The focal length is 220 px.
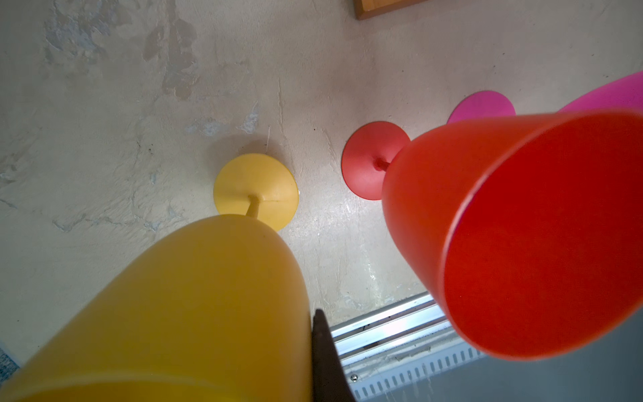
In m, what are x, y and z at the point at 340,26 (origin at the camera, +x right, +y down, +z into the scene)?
(0.027, -0.136, 0.195)

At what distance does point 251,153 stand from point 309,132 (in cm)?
5.9

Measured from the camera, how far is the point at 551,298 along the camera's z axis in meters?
0.093

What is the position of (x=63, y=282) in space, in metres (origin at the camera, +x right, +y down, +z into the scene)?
(-0.267, 0.091, 0.245)

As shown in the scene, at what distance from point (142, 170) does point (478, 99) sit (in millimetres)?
332

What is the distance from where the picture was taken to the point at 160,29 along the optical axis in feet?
0.615

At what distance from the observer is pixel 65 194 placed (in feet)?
0.720

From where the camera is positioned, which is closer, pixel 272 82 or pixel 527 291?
pixel 527 291

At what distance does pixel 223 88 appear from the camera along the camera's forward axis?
202 mm

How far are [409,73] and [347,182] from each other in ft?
0.362

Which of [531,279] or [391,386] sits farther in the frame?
[391,386]

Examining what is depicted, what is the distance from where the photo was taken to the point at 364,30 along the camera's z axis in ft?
0.644

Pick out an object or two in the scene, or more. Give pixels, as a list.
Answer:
- yellow glass (208, 295)

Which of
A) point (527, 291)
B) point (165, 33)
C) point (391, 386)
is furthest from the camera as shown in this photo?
point (391, 386)

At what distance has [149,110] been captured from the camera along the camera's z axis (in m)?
0.204

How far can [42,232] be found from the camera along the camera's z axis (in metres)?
0.229

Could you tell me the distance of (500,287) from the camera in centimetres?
10.6

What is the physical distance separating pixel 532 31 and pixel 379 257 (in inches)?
9.72
